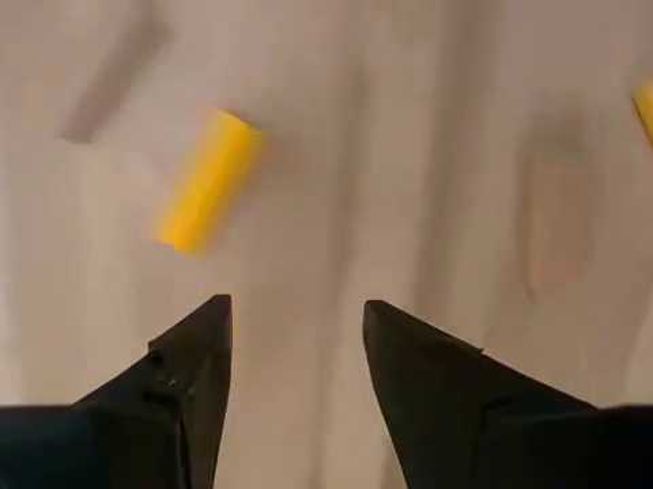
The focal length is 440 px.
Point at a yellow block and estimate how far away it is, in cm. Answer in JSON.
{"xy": [210, 179], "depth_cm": 23.0}
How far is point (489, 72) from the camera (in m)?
0.228
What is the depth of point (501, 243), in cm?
25.2
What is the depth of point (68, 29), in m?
0.224
